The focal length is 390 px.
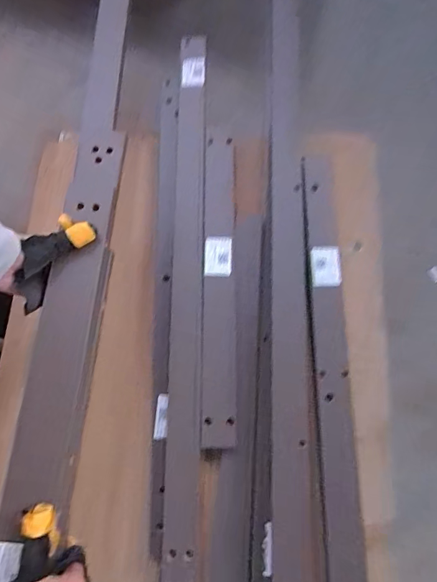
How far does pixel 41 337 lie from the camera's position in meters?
0.45

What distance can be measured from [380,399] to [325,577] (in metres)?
0.25

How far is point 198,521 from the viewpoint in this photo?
1.733 feet

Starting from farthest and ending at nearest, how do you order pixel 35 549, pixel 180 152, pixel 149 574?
1. pixel 180 152
2. pixel 149 574
3. pixel 35 549

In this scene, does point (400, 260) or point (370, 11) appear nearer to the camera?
point (400, 260)

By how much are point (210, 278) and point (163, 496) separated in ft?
1.07

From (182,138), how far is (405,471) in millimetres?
779

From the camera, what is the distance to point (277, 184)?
64.4 centimetres

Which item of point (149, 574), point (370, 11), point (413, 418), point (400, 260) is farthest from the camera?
point (370, 11)

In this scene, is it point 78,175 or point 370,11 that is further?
point 370,11

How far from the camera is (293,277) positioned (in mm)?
617

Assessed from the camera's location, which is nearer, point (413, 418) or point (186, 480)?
point (186, 480)

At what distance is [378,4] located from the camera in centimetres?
113.7

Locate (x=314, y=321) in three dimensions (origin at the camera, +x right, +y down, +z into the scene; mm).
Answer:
(146, 46, 599)

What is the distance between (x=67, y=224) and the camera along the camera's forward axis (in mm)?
477

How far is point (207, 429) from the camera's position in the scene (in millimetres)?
559

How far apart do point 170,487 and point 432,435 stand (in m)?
0.57

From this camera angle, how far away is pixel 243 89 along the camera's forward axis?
103.6 centimetres

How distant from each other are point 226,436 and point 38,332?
287 mm

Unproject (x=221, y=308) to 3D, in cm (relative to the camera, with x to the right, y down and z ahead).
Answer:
(0.5, 2.8, 62.9)

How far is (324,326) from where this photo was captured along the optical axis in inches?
23.38

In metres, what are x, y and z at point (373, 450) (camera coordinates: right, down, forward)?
(0.225, 0.231, 0.570)

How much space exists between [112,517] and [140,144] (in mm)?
595
